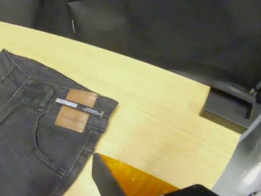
1. Along the viewing direction, how far away is the wooden table at 154,129? In centimetres, please. No need to be exact. Spell it out.
Twenty-four centimetres.
2. I need to know: is pixel 156,101 over 60 centimetres from the camera?
No.
3. What's the distance from my viewpoint to pixel 110,76? In centimetres, please. No need to be exact. Spell it out.
Twenty-nine centimetres.
